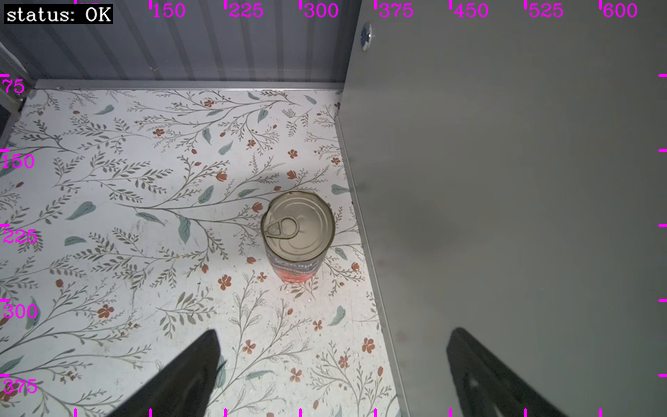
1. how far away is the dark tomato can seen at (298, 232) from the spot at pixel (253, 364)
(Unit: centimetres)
approx. 16.0 centimeters
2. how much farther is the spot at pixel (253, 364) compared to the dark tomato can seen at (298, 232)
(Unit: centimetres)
approx. 3.6 centimeters
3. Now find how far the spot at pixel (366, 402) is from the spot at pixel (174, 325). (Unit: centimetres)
approx. 23.9 centimeters
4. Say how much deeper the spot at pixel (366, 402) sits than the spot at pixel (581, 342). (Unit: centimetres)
approx. 16.9 centimeters
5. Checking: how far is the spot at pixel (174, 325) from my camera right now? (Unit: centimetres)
approx. 27.3 centimeters
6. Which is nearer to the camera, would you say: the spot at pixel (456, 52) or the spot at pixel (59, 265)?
the spot at pixel (456, 52)
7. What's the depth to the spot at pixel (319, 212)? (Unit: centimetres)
approx. 24.6 centimeters
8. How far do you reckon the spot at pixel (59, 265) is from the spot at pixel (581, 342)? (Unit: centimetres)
approx. 47.0 centimeters
